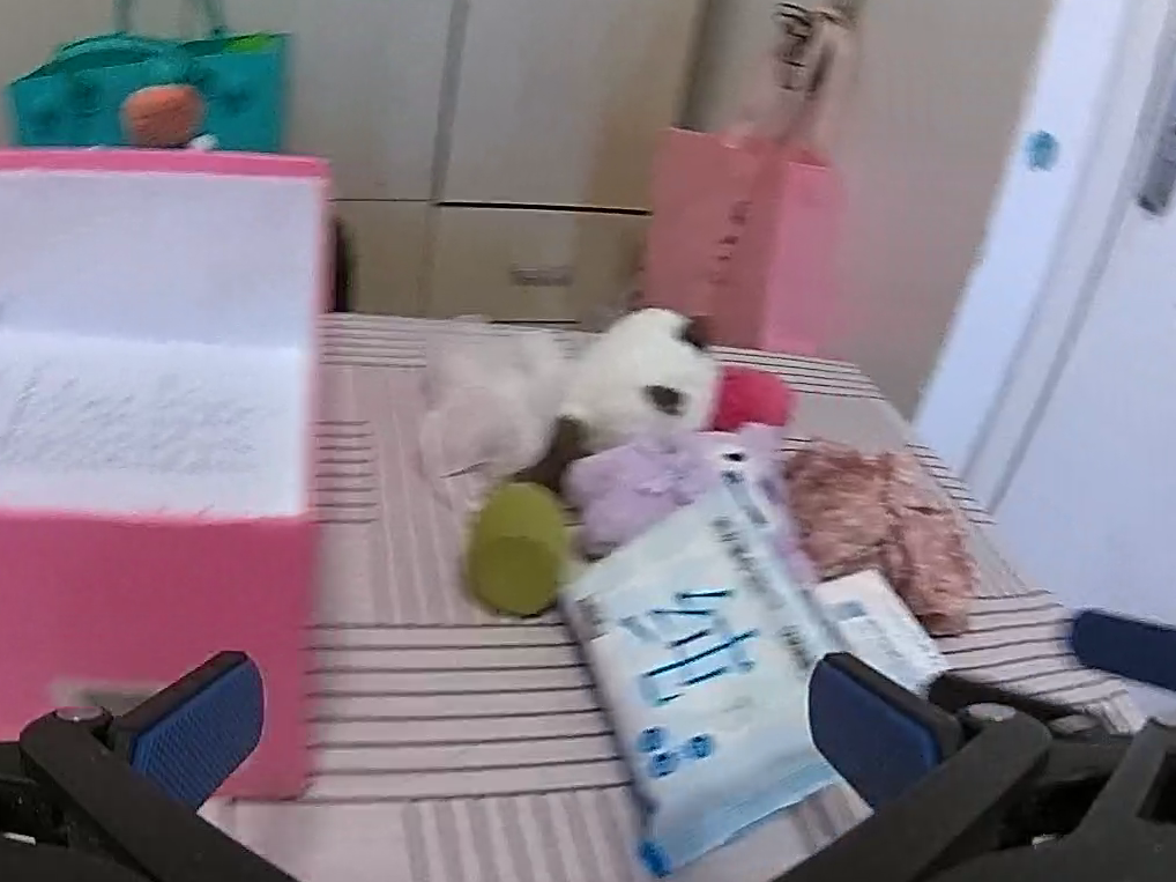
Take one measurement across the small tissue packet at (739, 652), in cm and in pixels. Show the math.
Actual size ≈ 7.5 cm
Endpoints: (609, 714), (820, 615)
Apparent size = √((820 − 609)² + (714 − 615)²) = 233 px
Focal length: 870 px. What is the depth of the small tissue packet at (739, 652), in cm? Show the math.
Depth = focal length × actual size / apparent size = 870 × 7.5 / 233 = 28.0 cm
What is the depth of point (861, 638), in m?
0.308
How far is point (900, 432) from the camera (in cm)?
52.3
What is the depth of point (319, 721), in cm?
27.0
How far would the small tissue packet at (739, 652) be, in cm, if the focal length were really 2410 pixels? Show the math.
Depth = focal length × actual size / apparent size = 2410 × 7.5 / 233 = 77.6 cm
